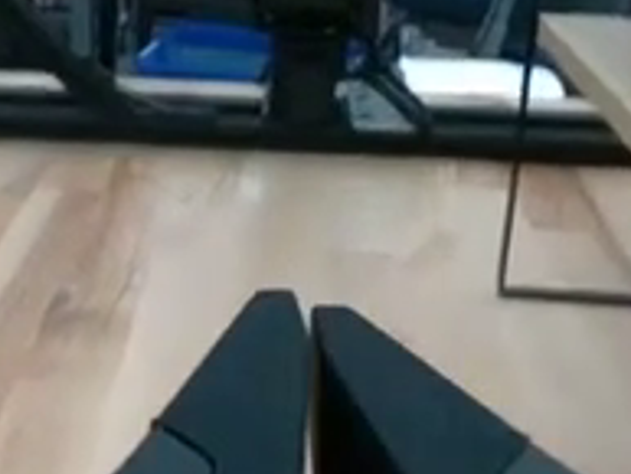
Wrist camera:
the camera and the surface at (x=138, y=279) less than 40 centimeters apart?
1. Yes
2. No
2.
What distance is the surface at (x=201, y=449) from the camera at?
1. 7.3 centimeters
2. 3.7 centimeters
1.
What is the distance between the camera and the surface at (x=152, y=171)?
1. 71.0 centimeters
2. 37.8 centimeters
1.
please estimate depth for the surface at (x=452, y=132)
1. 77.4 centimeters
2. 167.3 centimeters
1.
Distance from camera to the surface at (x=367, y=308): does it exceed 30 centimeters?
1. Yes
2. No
1.
